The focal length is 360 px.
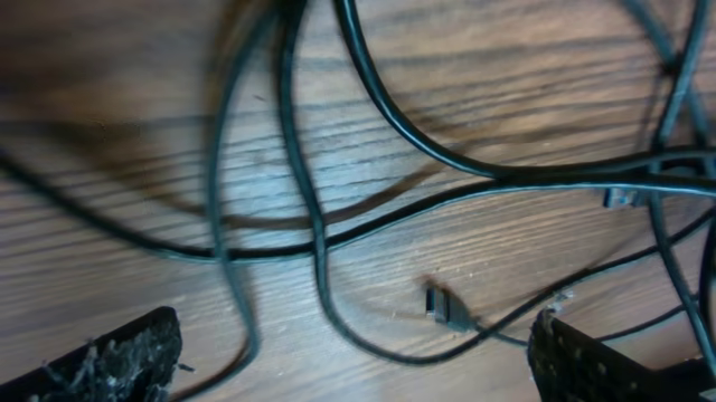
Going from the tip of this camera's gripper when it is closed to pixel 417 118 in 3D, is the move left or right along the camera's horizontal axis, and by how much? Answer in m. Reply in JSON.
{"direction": "right", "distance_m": 0.020}

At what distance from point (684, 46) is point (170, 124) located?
0.557 feet

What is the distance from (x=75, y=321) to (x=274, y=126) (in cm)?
11.0

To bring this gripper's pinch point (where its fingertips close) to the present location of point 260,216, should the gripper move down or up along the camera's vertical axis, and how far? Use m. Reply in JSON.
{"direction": "up", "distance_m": 0.029}

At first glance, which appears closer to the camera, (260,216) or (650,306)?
(260,216)

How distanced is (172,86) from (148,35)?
0.013 meters

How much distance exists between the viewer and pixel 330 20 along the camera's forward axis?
0.305 feet

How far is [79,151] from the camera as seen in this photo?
3.86 inches

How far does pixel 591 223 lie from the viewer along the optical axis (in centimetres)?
17.9

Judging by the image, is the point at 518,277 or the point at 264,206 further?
the point at 518,277

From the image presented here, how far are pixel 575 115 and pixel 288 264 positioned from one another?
122mm

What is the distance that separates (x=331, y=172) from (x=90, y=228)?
0.257ft

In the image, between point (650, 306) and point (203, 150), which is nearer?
point (203, 150)

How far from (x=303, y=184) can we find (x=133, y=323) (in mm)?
62

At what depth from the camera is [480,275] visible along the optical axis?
18.3cm

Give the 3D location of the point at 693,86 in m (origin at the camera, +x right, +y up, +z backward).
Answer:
(0.127, 0.044, -0.137)

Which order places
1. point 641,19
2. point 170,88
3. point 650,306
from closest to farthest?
point 170,88 < point 641,19 < point 650,306

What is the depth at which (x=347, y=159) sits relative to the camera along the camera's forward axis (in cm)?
12.1

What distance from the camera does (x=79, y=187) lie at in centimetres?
10.4

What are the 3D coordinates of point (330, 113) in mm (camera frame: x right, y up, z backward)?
(-9, 27, -109)

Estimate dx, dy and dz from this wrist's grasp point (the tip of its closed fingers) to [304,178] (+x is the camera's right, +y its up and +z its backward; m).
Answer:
(-0.017, 0.042, -0.026)

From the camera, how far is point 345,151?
0.388 feet

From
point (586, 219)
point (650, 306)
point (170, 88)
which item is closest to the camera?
point (170, 88)

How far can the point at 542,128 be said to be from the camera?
133 millimetres

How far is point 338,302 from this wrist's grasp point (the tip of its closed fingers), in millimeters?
75

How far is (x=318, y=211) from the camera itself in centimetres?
13.2

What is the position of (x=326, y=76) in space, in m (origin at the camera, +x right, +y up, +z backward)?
(-0.009, 0.035, -0.102)
